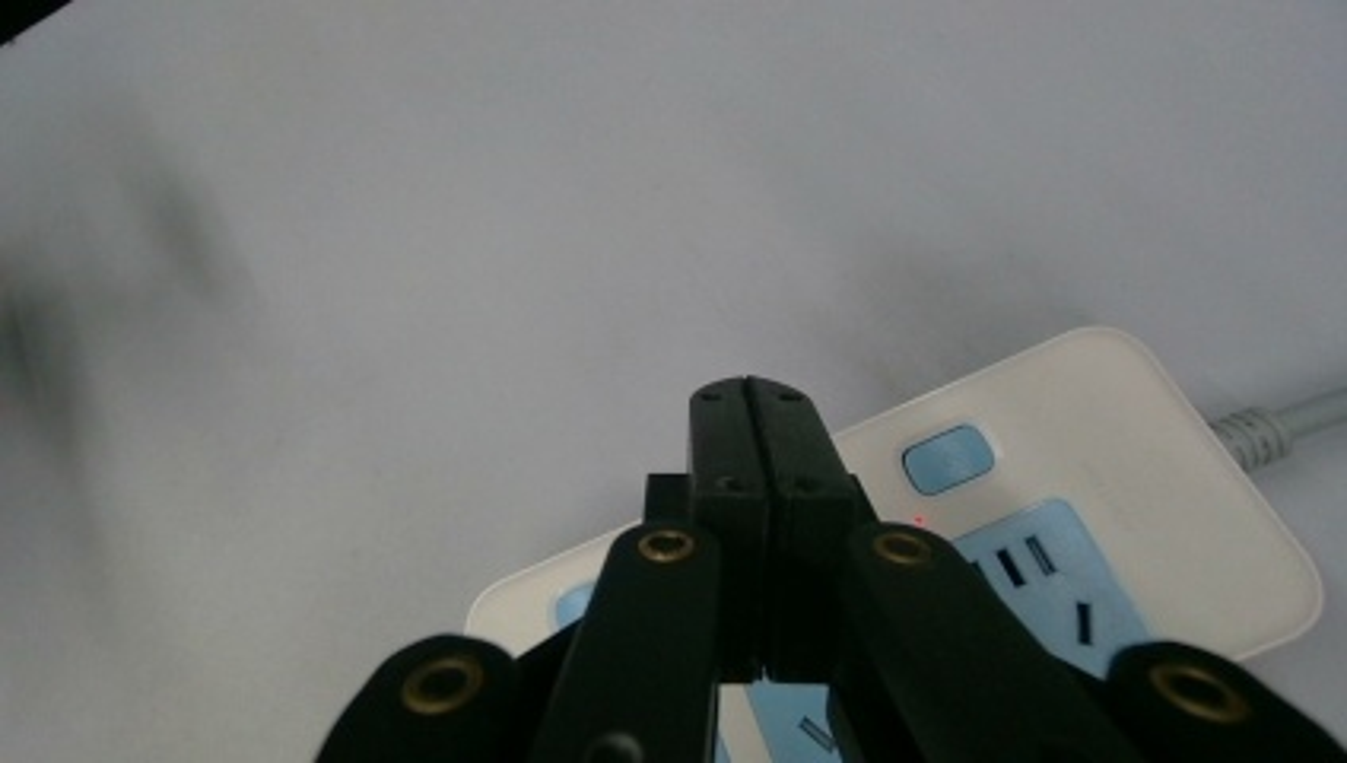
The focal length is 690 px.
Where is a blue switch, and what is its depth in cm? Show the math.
Position in the image: (948, 459)
Opposite edges: (908, 477), (987, 443)
Apparent size = √((987 − 908)² + (477 − 443)²) = 86 px
True size ≈ 1.8 cm
Depth = focal length × true size ÷ apparent size = 690 × 1.8 ÷ 86 = 14.4 cm
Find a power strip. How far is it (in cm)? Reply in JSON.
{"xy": [1053, 462], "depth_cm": 14.4}
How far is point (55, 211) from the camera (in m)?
0.297
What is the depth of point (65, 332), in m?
0.269
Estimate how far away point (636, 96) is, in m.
0.245
